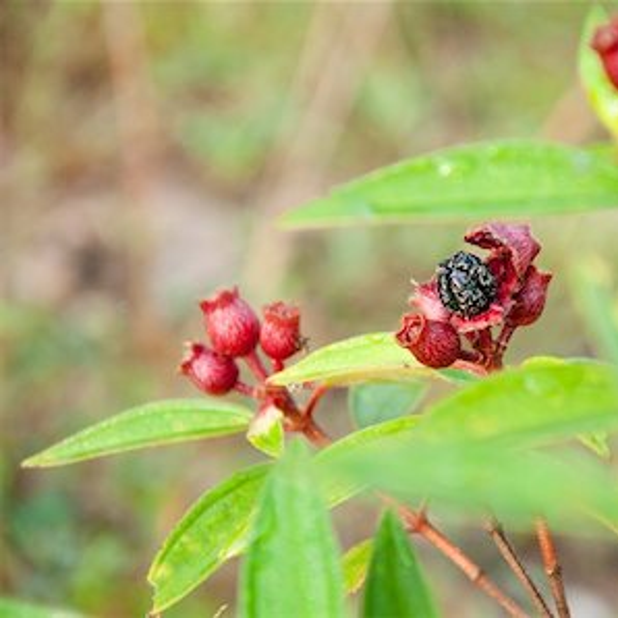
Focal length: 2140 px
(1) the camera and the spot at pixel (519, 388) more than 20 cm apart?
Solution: yes
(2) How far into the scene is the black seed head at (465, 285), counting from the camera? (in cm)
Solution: Somewhere near 34.1 cm.
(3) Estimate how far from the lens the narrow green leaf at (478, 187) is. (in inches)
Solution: Estimated at 12.5 in.
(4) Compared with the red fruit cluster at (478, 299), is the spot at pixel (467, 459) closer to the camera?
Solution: yes
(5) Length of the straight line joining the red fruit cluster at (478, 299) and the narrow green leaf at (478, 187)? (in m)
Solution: Around 0.028 m, point to point.
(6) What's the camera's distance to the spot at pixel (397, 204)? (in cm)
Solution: Its depth is about 31.6 cm.
